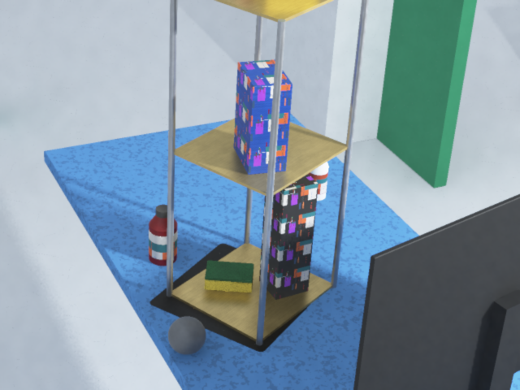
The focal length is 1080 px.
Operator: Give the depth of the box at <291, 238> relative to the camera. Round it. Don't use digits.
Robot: One hundred ninety-nine centimetres
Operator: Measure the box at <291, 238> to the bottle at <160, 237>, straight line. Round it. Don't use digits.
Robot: Twenty-seven centimetres
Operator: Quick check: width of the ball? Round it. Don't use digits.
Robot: Six centimetres
